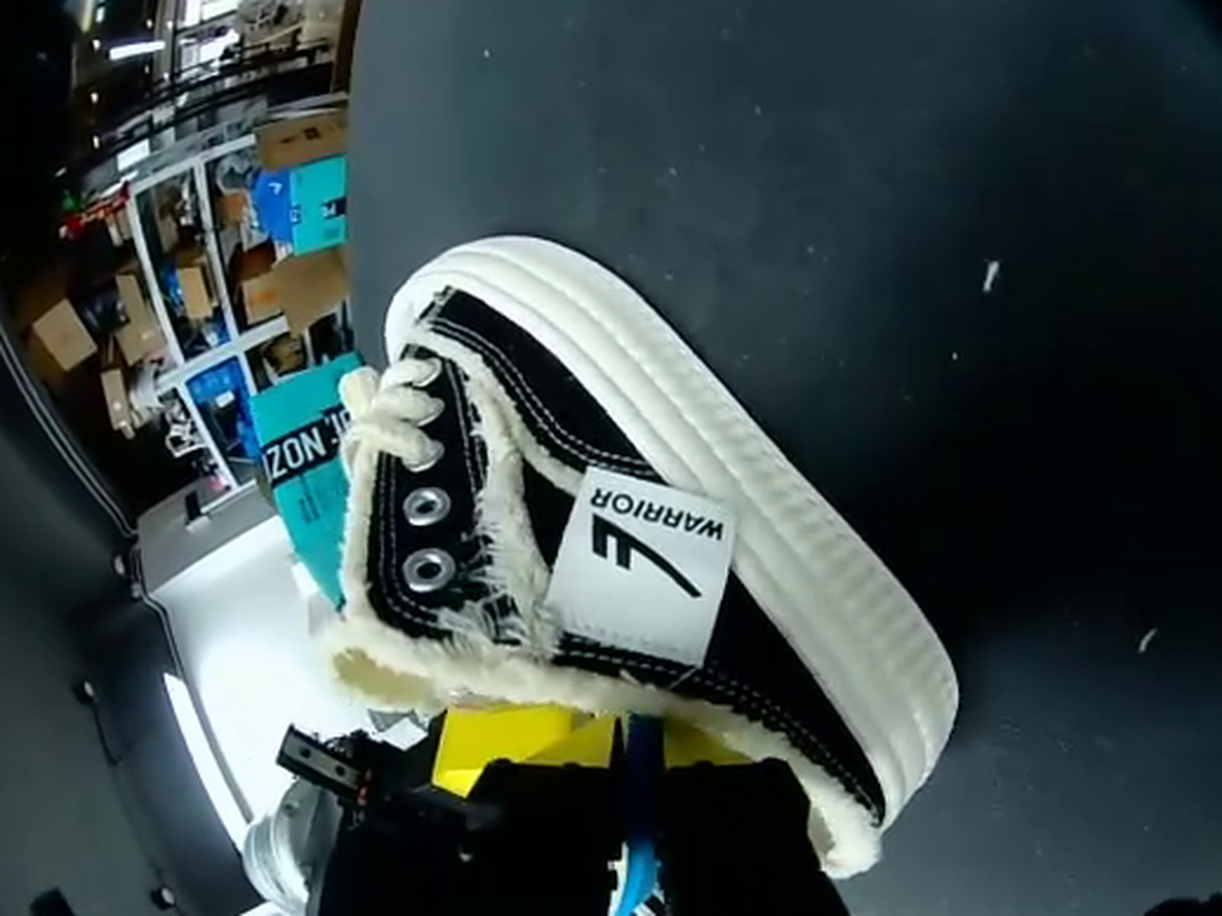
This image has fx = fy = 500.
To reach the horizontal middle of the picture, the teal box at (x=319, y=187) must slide right.
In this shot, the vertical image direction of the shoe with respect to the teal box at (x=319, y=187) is down.
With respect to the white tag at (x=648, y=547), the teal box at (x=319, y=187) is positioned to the left in the frame.
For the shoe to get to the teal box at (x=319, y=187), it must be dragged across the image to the left.
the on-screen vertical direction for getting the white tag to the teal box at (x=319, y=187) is up
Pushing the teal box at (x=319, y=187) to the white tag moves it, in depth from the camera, closer
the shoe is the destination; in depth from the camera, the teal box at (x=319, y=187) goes closer
